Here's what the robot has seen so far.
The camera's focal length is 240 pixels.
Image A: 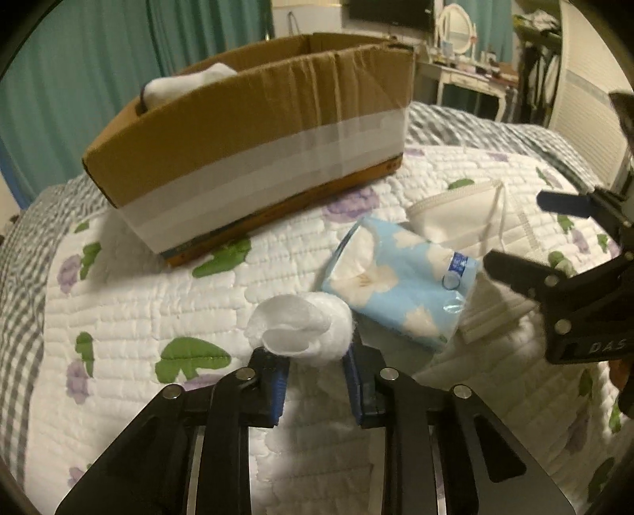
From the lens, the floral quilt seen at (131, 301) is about 5.6 in away.
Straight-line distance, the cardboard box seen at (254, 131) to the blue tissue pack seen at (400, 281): 4.2 in.
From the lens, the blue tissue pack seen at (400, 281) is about 4.6 in away.
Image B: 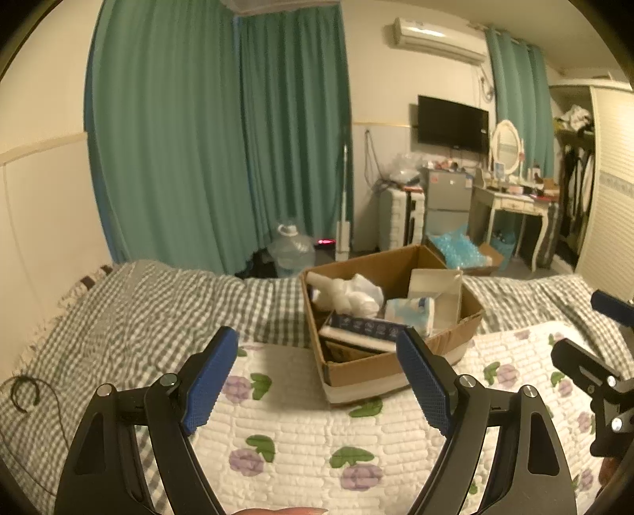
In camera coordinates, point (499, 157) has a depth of 63.0 in.
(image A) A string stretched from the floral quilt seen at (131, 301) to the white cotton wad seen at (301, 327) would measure 5.6 in.
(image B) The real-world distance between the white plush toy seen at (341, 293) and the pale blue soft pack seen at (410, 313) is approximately 3.9 in.
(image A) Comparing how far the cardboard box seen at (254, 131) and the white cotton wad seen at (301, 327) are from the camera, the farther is the cardboard box.
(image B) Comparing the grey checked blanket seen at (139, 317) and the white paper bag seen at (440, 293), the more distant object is the grey checked blanket.
